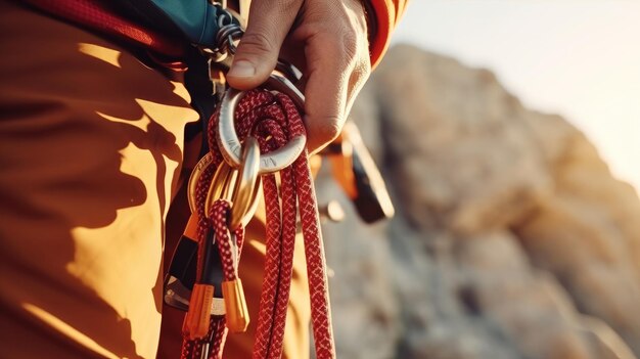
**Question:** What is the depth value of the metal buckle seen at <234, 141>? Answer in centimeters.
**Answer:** The camera is 46.9 cm from the metal buckle seen at <234, 141>.

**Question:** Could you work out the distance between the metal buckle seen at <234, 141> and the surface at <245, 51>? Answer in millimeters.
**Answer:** Roughly 66 mm in a straight line.

